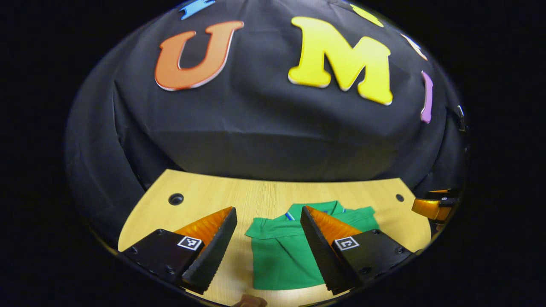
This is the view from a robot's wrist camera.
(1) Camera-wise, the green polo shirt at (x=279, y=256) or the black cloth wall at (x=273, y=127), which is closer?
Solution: green polo shirt
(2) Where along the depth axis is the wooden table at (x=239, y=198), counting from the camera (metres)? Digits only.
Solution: 0.366
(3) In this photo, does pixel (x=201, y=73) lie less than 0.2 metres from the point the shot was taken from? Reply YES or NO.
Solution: NO.
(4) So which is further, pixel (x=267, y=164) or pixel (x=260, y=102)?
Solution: pixel (x=267, y=164)
